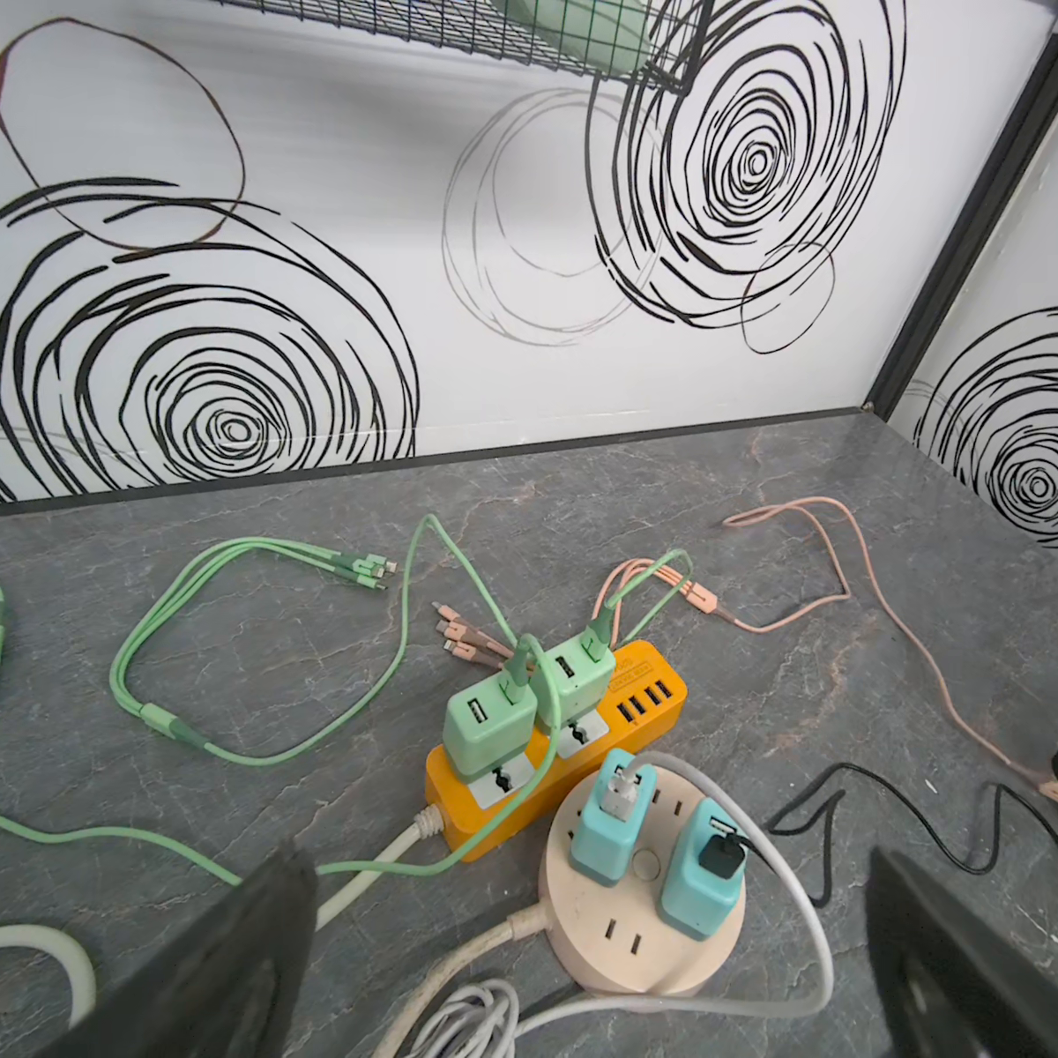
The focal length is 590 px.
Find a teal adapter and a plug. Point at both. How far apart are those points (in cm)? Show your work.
Teal adapter: at (609, 821), depth ≈ 25.7 cm
Plug: at (486, 718), depth ≈ 27.9 cm
Difference in the image plane ≈ 6.7 cm
Depth difference = 27.9 - 25.7 = 2.2 cm
Distance = √(difference in the image plane² + depth difference²) = √(6.7² + 2.2²) = 7.1 cm
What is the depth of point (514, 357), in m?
0.56
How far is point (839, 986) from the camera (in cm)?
29.4
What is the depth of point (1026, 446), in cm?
67.0
